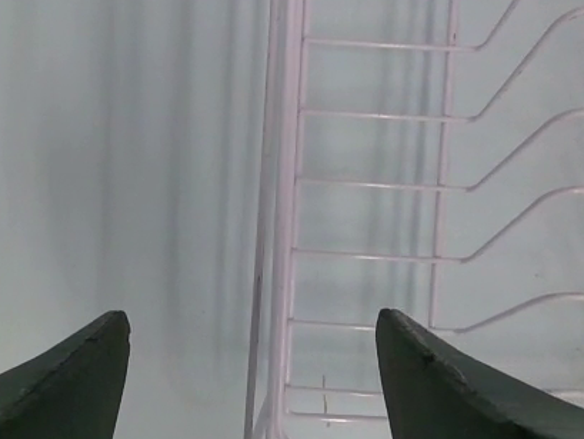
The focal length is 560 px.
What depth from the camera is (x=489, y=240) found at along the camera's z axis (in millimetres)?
252

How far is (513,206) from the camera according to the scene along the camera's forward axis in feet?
0.83

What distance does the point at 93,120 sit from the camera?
243mm

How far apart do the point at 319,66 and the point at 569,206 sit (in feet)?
0.42

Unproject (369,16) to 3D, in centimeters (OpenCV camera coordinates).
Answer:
(3.3, -8.8, 25.0)

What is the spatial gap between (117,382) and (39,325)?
131mm

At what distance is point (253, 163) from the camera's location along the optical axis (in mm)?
246

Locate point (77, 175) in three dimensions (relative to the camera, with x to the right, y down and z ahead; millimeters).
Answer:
(-95, -19, 243)

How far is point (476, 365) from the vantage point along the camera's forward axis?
0.10m

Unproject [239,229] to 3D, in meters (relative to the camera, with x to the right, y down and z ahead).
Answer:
(-0.024, 0.005, 0.246)

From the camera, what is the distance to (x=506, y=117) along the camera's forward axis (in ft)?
0.83

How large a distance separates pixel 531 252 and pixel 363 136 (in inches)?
3.59

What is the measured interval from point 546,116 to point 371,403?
0.15m

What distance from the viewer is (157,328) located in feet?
0.80

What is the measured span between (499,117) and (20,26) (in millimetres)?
215

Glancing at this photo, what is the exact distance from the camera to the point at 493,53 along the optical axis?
253 millimetres

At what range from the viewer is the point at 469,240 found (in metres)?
0.25

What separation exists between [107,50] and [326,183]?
0.11 metres
